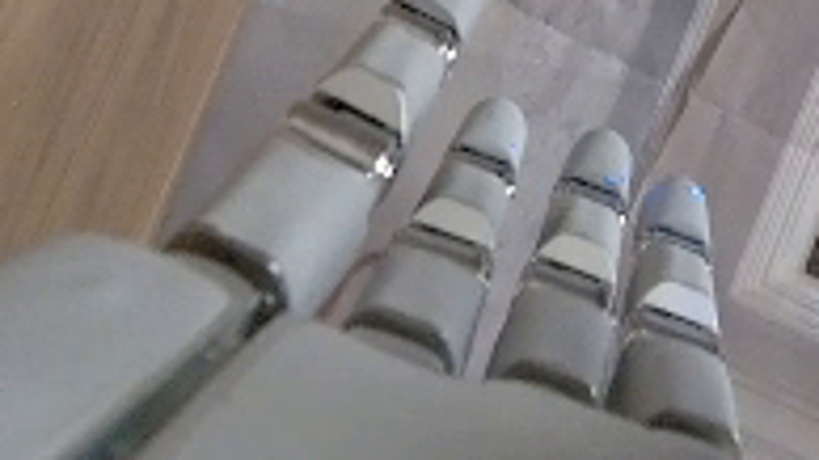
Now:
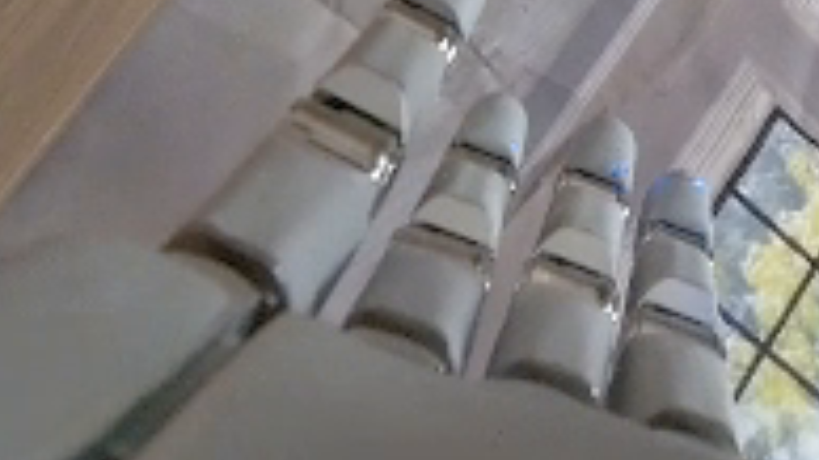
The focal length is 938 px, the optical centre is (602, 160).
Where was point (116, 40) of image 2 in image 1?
[209, 63]
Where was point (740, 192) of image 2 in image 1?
out of view
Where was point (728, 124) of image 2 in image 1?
out of view
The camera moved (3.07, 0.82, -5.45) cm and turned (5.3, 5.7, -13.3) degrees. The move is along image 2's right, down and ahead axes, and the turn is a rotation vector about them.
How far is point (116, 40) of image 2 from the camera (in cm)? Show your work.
Match in image 1: (209, 63)
Lens distortion: small, but non-square pixels can throw off triangulation
Depth by eye ≈ 44.1 cm
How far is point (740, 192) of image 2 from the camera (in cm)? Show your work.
Match in image 1: out of view, so can't triangulate
Depth by eye ≈ 52.7 cm
